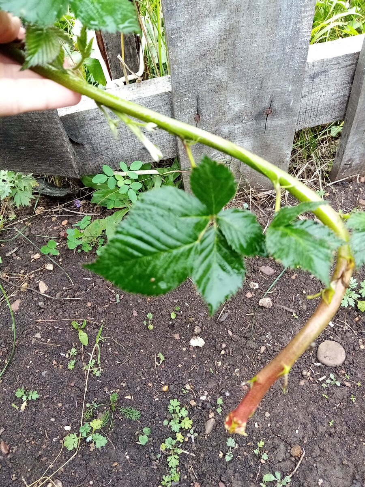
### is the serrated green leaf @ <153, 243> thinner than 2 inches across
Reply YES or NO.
NO

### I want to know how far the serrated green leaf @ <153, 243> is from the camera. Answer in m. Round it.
~0.27 metres

